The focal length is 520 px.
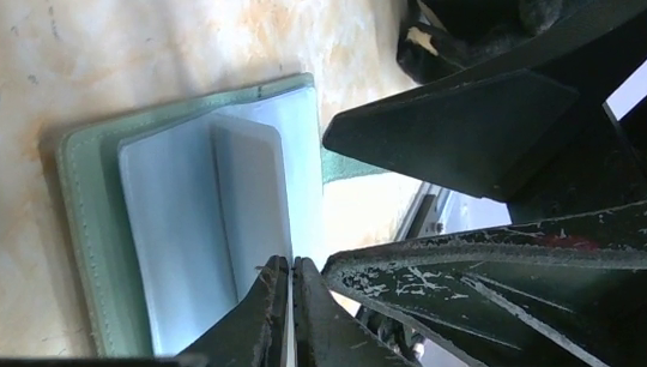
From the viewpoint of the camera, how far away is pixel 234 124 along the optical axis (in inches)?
7.23

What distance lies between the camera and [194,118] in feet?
0.589

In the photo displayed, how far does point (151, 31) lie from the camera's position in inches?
6.39

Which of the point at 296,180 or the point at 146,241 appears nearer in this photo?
the point at 146,241

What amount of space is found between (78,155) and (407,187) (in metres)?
0.367

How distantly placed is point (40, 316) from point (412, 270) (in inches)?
3.82

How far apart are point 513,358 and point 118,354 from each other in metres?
0.118

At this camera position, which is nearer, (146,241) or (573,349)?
(573,349)

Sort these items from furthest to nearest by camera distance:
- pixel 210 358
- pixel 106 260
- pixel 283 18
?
pixel 283 18 → pixel 106 260 → pixel 210 358

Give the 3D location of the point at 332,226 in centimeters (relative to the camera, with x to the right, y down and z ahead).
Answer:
(0.5, 2.6, 31.3)

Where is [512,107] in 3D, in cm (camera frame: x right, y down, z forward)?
(6.0, -2.4, 17.2)

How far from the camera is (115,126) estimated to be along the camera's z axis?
148mm

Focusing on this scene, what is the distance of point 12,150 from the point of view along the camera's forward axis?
120 millimetres

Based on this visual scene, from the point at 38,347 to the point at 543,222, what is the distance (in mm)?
130

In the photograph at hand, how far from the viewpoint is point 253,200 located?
18.4 cm

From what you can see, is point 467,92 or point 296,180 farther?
point 296,180

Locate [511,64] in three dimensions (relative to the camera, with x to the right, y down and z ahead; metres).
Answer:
(0.059, -0.037, 0.168)

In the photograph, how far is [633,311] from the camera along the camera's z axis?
136mm

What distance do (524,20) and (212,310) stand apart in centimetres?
28.5

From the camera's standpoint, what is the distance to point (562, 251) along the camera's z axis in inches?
4.62

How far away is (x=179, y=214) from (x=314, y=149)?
11.2 cm

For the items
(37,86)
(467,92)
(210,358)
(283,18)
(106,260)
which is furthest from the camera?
(283,18)

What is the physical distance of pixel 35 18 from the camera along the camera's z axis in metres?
0.125
